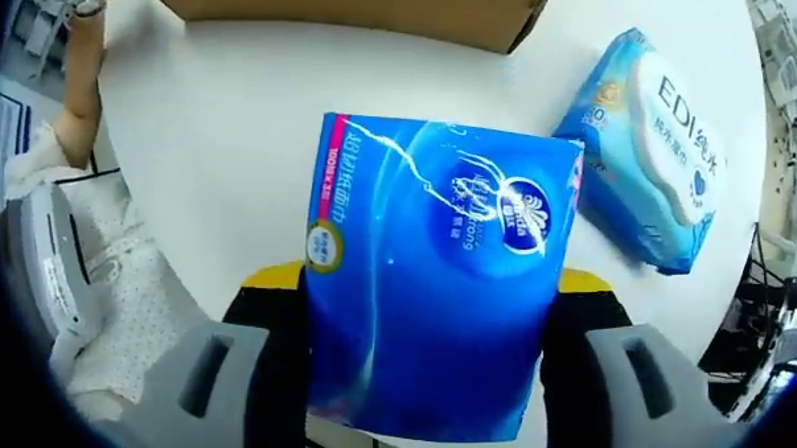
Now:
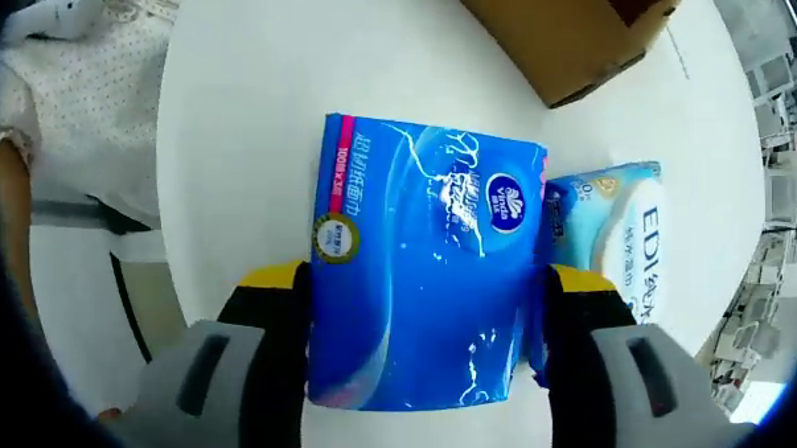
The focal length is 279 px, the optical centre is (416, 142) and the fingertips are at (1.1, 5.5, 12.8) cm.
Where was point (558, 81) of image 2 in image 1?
[499, 27]
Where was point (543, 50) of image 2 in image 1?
[464, 11]
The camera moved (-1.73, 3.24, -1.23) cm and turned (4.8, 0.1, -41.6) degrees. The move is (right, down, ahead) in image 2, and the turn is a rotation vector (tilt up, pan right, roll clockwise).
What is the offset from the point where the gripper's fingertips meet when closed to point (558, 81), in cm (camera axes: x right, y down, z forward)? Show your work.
In image 1: (499, 27)
Lens distortion: too large to triangulate
Depth by eye: about 15.6 cm
Right of the camera: about 8.9 cm
Down from the camera: about -3.9 cm
Offset = (right, down, depth) - fingertips = (8.9, -3.9, 15.6) - (1.1, 5.5, 12.8) = (7.8, -9.4, 2.8) cm
If I closed now, would that point be between the fingertips? no
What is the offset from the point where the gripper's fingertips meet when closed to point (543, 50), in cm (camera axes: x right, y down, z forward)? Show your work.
In image 1: (464, 11)
Lens distortion: too large to triangulate
Depth by eye: about 15.2 cm
Right of the camera: about 7.8 cm
Down from the camera: about -5.6 cm
Offset = (right, down, depth) - fingertips = (7.8, -5.6, 15.2) - (1.1, 5.5, 12.8) = (6.7, -11.1, 2.4) cm
If I closed now, would that point be between the fingertips? no
